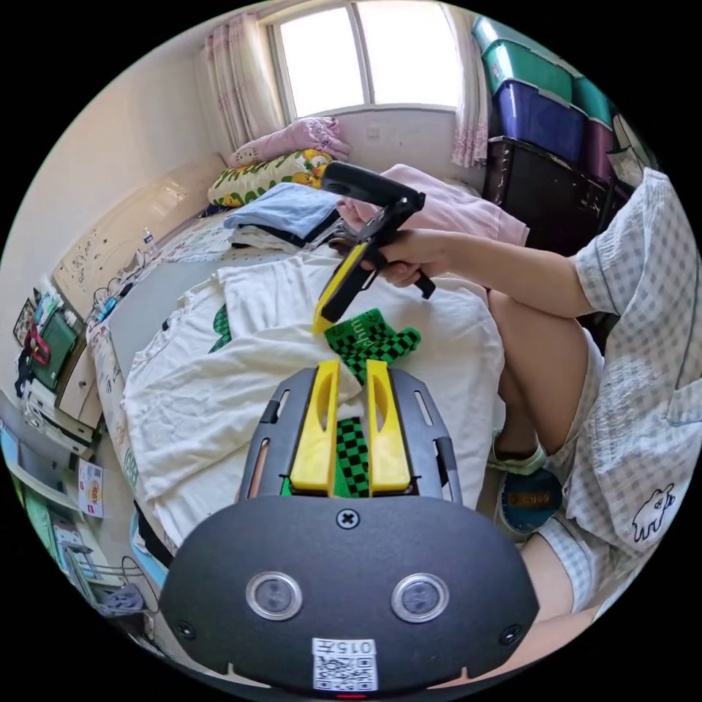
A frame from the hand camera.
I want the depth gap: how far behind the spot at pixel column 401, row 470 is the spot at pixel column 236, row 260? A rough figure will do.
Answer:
467 mm
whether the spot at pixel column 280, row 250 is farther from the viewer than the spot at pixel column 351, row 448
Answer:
yes
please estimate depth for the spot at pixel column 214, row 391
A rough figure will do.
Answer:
269 mm
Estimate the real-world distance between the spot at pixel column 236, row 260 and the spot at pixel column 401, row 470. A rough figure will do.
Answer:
692 mm
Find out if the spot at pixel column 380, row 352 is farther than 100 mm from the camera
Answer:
yes
